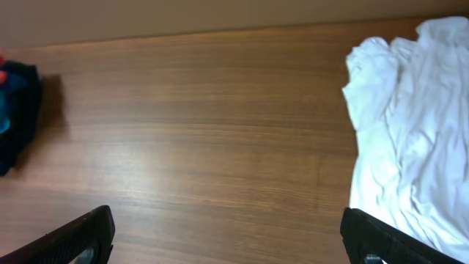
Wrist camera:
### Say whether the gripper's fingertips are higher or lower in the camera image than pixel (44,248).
higher

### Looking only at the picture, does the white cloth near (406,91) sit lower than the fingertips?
no

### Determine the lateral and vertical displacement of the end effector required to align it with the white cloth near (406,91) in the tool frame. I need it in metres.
0.299 metres to the right, 0.035 metres down

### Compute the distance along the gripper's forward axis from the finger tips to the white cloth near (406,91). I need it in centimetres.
32.9 centimetres

